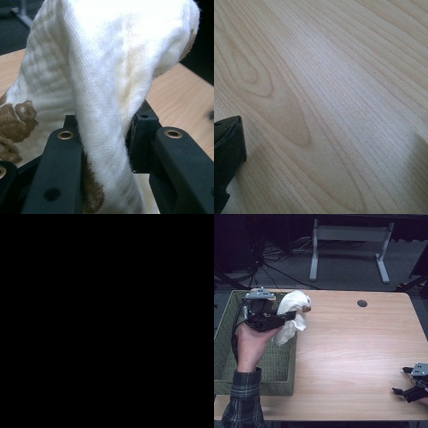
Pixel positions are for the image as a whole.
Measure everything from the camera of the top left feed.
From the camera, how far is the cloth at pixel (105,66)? 7.6 cm
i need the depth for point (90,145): 7.3 cm
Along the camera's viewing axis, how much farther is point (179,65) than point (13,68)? 19.7 cm
